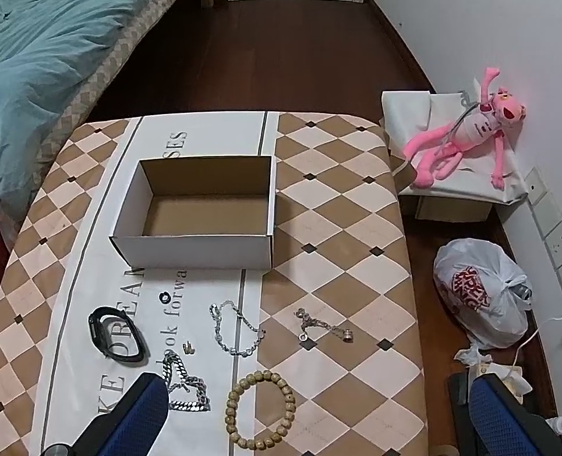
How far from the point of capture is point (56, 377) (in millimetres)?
337

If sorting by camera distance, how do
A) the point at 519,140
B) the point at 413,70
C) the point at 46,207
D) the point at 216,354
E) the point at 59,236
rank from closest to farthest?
1. the point at 216,354
2. the point at 59,236
3. the point at 46,207
4. the point at 519,140
5. the point at 413,70

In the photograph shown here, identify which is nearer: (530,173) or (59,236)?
(59,236)

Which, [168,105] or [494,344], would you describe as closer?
[494,344]

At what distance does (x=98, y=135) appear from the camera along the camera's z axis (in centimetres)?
58.3

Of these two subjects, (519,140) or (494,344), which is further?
(519,140)

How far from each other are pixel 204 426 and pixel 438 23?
155.5 cm

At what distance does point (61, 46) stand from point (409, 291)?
836 millimetres

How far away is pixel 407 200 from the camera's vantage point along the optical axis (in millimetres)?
906

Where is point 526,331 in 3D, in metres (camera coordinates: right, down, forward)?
(0.644, 0.259, 0.757)

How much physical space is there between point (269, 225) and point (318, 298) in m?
0.10

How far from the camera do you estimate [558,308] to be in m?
0.65

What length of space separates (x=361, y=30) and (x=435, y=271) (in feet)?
5.39

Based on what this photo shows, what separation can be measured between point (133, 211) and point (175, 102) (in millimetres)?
1121

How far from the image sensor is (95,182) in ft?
1.68

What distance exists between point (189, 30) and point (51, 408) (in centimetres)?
208.4

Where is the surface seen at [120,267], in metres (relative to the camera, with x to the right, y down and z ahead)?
(-0.204, 0.044, 0.423)

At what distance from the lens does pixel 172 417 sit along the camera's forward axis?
0.32m

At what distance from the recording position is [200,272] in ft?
1.37

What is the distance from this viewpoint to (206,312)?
0.39m

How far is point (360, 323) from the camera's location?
0.38 meters

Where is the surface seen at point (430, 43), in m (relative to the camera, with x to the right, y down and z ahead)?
(0.612, -0.822, 1.309)

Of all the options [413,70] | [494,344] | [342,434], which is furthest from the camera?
[413,70]
